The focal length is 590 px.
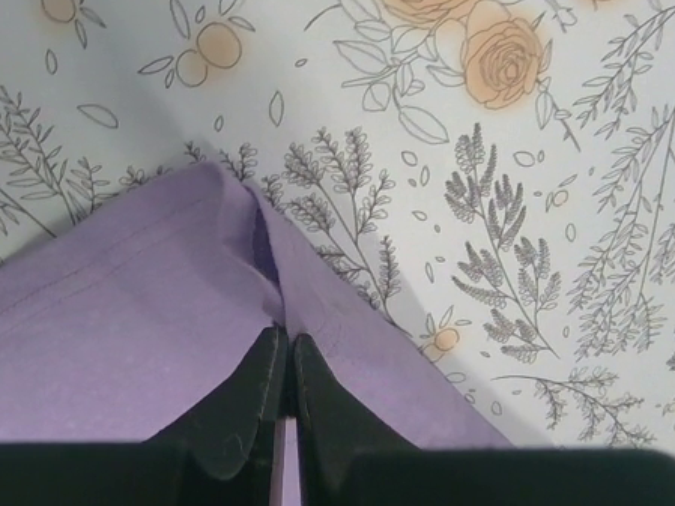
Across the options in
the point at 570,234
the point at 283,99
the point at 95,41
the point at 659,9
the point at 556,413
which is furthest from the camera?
the point at 556,413

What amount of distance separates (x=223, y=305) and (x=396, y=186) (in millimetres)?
70

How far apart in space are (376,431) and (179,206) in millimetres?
115

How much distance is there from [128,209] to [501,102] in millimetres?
123

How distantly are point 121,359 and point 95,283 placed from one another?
0.030m

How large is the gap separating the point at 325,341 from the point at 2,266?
4.15 inches

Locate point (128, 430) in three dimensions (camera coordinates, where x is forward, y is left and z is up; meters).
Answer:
(0.207, 0.076, -0.065)

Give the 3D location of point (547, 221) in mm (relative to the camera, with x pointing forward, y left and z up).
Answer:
(222, -77, 11)

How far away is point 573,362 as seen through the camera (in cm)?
26.0

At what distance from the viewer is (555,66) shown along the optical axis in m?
0.195

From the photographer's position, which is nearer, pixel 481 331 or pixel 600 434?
pixel 481 331

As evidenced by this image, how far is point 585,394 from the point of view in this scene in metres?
0.272

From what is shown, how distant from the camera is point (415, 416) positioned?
236 millimetres

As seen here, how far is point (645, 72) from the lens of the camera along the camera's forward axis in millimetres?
205

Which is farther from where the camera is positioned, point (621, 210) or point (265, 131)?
point (621, 210)

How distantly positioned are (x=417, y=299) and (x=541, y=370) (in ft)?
0.248

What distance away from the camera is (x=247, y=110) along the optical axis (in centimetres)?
17.4

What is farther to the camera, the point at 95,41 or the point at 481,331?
the point at 481,331

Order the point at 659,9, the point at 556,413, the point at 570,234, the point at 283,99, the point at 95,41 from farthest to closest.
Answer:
1. the point at 556,413
2. the point at 570,234
3. the point at 659,9
4. the point at 283,99
5. the point at 95,41

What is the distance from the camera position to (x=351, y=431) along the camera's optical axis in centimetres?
8.4

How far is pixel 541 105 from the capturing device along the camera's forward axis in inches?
7.88

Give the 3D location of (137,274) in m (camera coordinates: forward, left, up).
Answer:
(0.184, 0.064, -0.007)

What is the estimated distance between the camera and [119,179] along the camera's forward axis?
0.565 feet
